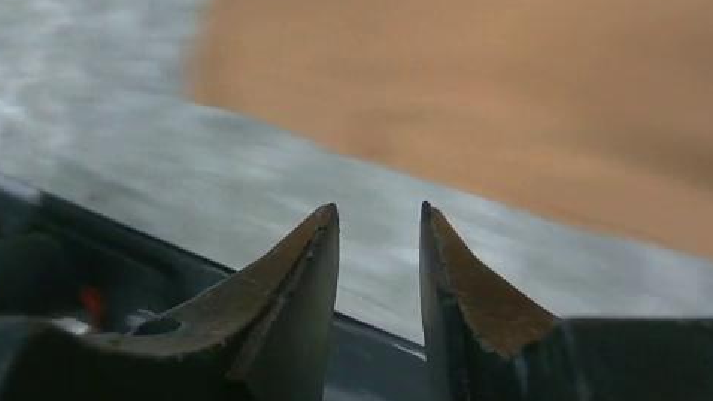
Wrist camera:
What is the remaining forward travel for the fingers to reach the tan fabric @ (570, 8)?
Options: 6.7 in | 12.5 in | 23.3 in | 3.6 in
3.6 in
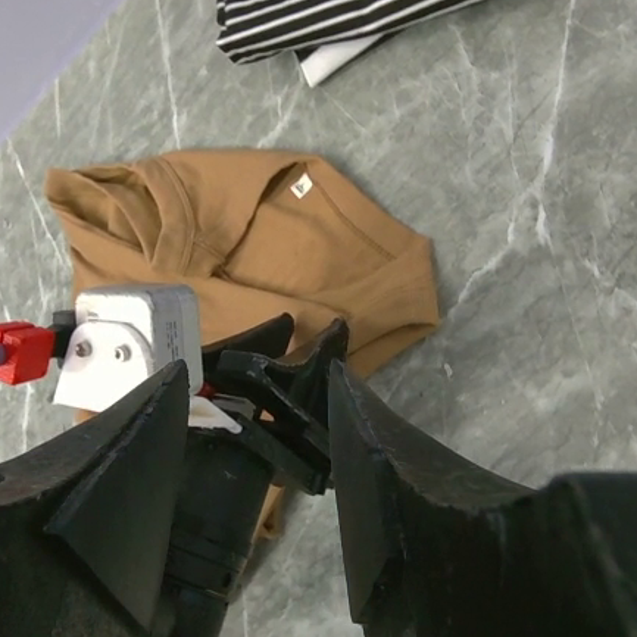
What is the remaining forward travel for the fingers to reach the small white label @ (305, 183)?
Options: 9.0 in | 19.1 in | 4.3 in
9.0 in
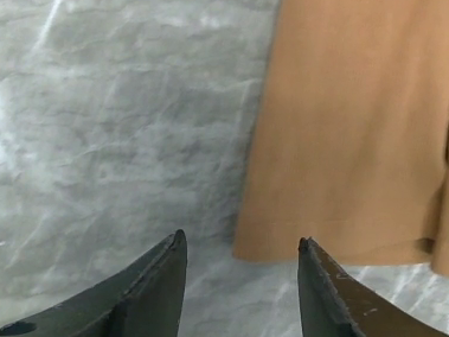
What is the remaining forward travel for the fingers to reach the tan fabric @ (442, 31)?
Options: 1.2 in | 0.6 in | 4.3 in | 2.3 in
4.3 in
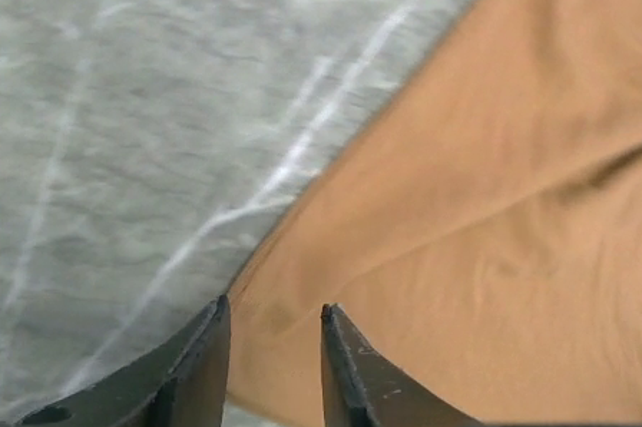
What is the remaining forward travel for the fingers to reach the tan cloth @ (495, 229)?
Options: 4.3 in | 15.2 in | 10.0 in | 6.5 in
4.3 in
